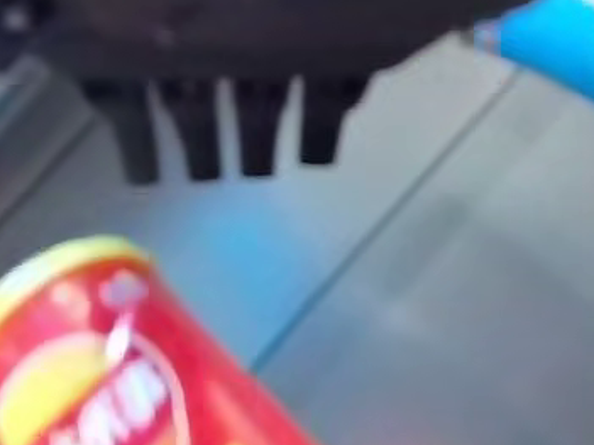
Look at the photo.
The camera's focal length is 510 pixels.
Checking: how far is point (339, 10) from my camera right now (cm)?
6.0 cm.

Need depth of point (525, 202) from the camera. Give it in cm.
It's about 29.6 cm away.

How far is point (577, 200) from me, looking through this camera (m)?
Roughly 0.288 m from the viewpoint.

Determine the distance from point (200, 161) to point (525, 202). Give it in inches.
It comes to 9.2 in.

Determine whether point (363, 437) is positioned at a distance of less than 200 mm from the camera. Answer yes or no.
No

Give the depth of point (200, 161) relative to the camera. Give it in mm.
Its depth is about 119 mm.

